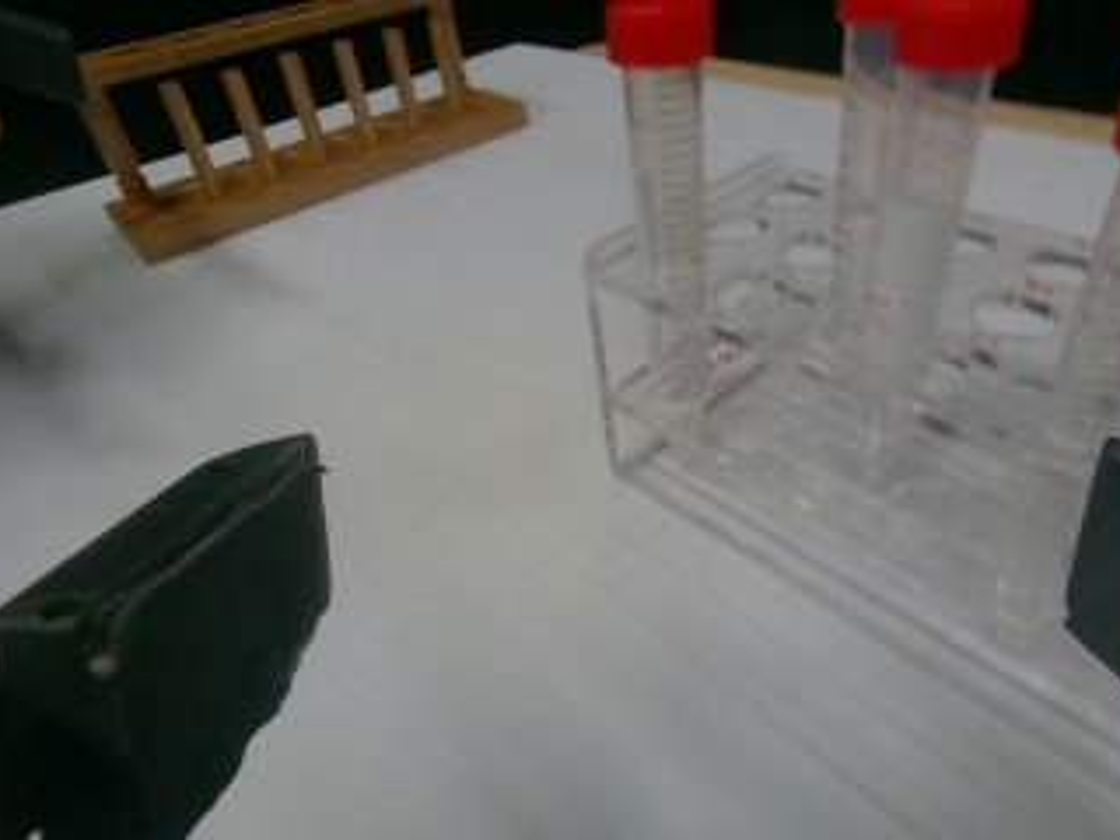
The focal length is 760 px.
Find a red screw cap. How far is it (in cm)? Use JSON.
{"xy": [957, 36], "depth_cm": 12.5}
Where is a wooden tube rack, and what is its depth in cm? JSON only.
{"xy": [173, 218], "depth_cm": 38.6}
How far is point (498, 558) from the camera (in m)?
0.21
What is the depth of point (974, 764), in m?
0.15
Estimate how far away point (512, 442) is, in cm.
24.6
